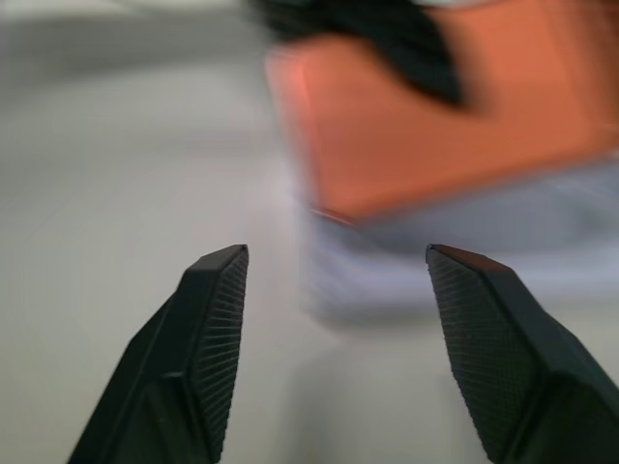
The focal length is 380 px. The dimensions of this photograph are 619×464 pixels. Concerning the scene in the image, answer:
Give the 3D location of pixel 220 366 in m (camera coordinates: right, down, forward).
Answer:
(-0.016, 0.025, 0.071)

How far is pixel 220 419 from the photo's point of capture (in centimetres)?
7.0

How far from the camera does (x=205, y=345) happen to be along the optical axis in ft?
0.212

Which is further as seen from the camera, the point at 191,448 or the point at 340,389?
the point at 340,389

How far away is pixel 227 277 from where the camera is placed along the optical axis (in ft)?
0.260

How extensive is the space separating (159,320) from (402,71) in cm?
13.8

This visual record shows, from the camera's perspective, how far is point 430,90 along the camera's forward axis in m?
0.153

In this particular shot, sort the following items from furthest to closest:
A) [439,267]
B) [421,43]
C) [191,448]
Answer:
[421,43] > [439,267] > [191,448]

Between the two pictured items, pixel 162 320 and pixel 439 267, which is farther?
pixel 439 267

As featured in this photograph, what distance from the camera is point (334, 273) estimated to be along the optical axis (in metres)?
0.158

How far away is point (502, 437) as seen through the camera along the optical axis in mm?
65

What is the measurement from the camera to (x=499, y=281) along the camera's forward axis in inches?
2.82

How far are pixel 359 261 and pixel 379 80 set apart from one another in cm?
7.6

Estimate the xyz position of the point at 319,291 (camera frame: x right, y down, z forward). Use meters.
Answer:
(0.006, 0.024, 0.153)

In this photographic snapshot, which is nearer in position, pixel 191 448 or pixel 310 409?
pixel 191 448

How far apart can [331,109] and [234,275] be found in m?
0.099

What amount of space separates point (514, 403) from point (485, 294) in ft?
0.061

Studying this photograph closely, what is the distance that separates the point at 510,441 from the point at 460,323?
2.3 centimetres

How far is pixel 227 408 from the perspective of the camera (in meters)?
0.075

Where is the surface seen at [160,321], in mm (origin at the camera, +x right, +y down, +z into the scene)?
(-25, 16, 66)

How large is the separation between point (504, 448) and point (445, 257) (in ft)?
0.131

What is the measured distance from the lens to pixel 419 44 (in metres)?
0.156

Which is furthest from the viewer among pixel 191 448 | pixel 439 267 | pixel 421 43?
pixel 421 43
